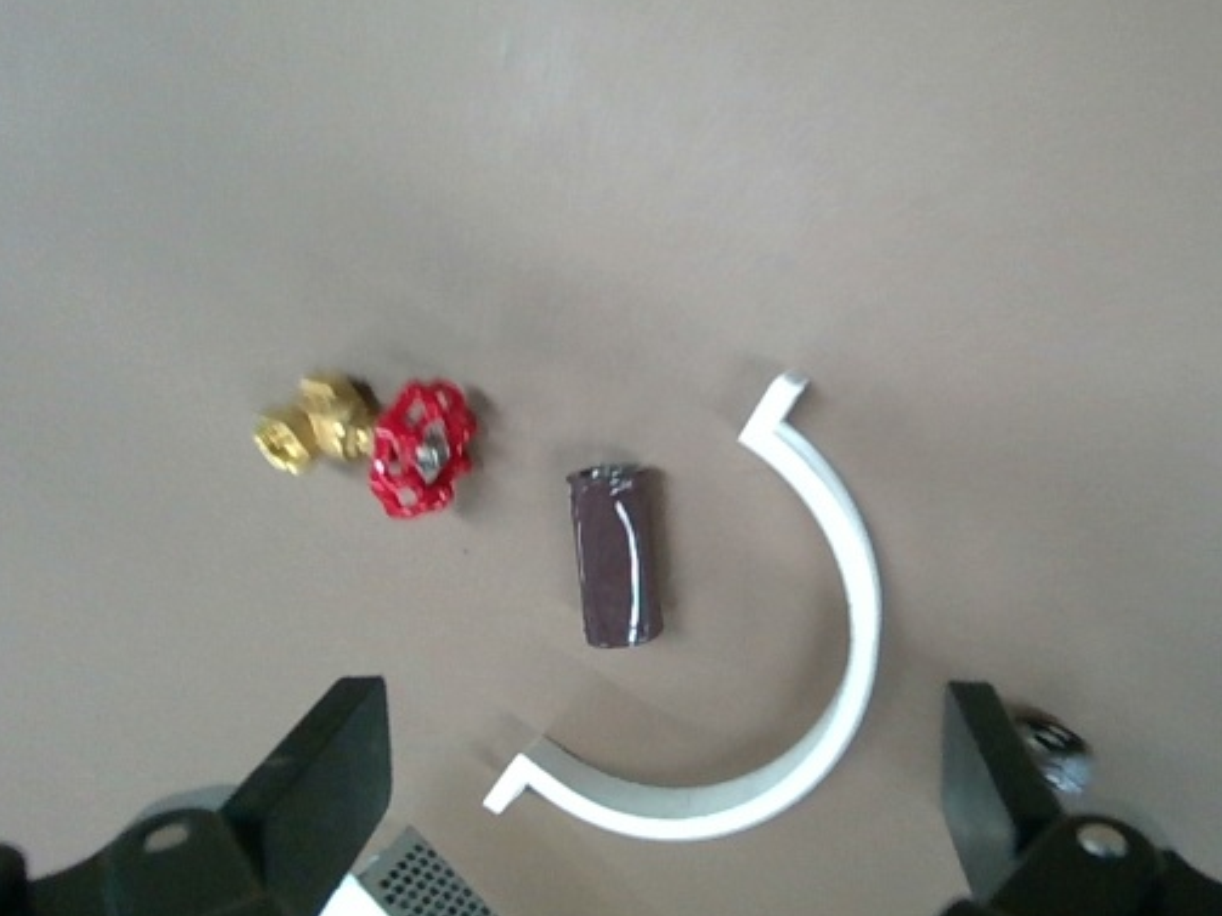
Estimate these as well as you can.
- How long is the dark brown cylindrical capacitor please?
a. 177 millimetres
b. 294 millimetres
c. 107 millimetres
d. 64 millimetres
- d. 64 millimetres
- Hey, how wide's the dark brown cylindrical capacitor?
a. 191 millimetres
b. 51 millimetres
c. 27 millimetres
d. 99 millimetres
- c. 27 millimetres
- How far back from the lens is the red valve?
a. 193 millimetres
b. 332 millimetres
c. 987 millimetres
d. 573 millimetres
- b. 332 millimetres
